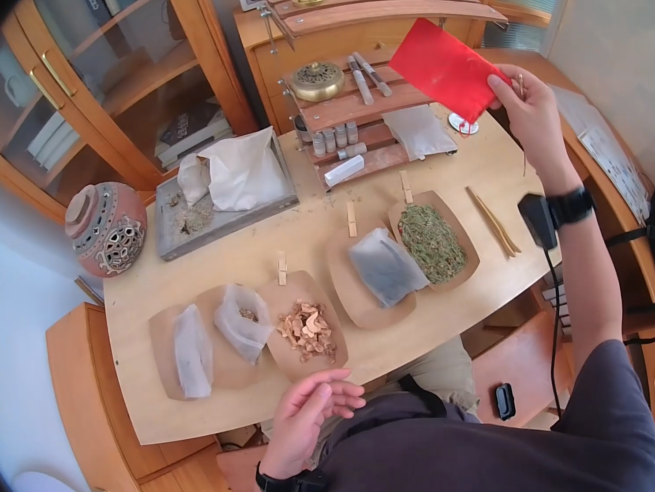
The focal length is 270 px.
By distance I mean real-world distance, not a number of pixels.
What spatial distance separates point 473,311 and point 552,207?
0.239 meters

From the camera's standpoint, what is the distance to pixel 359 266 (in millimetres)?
429

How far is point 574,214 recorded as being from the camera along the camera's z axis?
0.204 meters

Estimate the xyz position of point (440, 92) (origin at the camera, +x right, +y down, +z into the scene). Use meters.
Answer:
(0.139, -0.195, 0.281)

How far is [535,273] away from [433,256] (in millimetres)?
234

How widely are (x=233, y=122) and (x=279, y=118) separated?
146mm

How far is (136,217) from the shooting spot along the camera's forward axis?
0.457 metres

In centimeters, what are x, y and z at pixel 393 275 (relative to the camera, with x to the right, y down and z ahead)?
(10.1, 4.5, 40.3)

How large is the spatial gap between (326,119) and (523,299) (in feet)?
4.440

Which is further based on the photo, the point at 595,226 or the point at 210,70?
the point at 210,70

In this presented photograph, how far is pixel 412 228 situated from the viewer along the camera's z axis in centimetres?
45.4

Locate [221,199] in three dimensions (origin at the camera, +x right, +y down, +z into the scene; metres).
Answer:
(-0.208, -0.091, 0.496)

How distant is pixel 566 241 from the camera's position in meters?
0.228

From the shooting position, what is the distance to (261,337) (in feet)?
1.241

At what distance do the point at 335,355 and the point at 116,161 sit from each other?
2.532 ft

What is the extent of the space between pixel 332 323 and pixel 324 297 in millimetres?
43

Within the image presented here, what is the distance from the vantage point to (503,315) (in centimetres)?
105.2

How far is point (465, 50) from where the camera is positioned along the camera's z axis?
0.230 m

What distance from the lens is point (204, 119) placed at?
0.728 m
